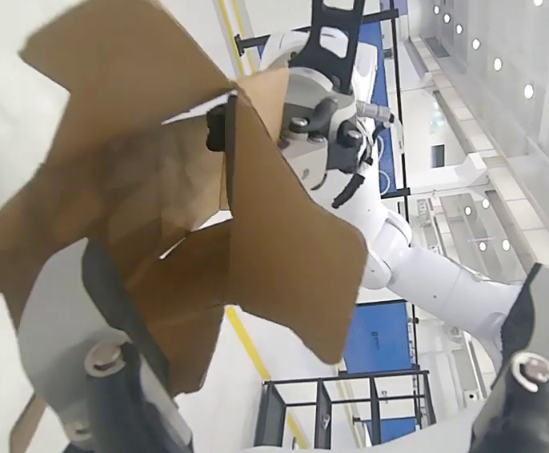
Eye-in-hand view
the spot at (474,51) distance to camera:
6.4 metres
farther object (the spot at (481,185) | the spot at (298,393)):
the spot at (481,185)
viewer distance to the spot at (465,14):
6.4 metres
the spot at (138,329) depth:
0.1 metres
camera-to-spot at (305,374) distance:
3.5 metres
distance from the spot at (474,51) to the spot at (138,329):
7.8 metres
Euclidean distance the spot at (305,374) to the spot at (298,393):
0.5 metres
